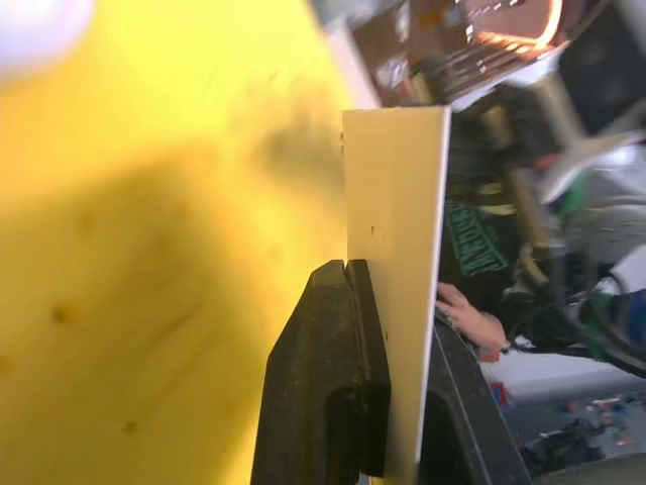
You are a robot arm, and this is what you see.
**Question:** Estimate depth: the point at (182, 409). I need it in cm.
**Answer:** 10.4

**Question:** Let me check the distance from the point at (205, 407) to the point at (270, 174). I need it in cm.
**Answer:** 11.3

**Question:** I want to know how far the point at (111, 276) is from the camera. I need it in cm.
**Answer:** 10.0

